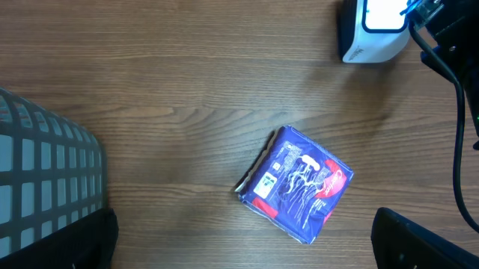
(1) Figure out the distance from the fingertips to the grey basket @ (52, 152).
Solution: 22.6 centimetres
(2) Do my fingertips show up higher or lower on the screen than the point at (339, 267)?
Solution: higher
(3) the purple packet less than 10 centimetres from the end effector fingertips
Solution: no
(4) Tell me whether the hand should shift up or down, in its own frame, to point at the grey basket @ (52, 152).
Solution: down
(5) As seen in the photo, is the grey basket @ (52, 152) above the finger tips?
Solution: yes
